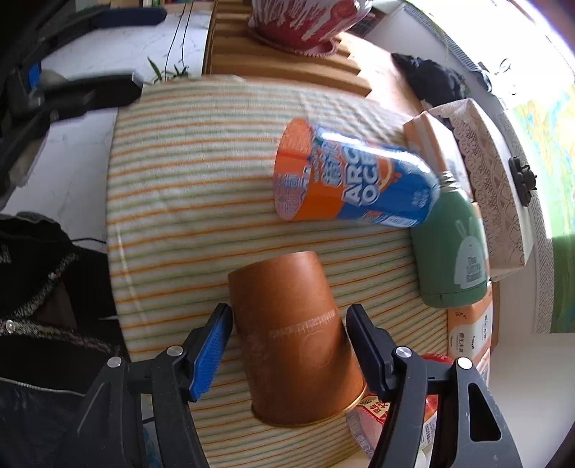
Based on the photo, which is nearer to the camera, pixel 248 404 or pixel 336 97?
pixel 248 404

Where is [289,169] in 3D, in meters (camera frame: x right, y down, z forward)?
(0.001, -0.057, 0.153)

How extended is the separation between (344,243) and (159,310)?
0.496 ft

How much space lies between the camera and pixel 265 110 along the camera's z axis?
0.17 metres

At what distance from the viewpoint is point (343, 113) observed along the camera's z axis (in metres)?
0.20

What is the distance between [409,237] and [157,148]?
0.25 metres

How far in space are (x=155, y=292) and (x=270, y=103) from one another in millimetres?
187

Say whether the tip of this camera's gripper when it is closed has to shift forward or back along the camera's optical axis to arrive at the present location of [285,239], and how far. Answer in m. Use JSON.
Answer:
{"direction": "forward", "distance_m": 0.035}

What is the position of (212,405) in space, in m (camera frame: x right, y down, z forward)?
(-0.057, 0.116, 0.128)

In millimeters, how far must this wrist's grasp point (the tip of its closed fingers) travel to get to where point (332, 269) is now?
61

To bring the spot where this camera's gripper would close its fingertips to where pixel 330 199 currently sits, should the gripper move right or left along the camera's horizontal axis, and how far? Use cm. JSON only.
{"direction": "right", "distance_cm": 2.2}

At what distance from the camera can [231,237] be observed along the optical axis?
15.1 cm

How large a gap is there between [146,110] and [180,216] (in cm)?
10.9

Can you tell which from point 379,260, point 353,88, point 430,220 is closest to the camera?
point 430,220

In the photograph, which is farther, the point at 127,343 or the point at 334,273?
the point at 334,273

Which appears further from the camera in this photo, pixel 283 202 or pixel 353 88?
pixel 353 88

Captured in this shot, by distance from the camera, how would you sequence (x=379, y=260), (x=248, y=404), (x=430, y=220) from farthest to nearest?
(x=379, y=260)
(x=430, y=220)
(x=248, y=404)

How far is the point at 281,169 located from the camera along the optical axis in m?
0.16

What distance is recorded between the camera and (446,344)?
0.23m

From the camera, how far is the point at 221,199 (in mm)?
151

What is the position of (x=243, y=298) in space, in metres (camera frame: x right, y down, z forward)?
(-0.021, 0.023, 0.100)

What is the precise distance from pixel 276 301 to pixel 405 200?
114 millimetres

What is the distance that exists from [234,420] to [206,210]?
162mm

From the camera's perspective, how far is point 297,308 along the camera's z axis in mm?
92

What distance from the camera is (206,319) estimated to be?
13.8 centimetres

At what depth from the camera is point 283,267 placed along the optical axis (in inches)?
3.87

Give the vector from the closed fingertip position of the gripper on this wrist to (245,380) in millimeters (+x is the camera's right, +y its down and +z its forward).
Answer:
(-32, 59, 11)
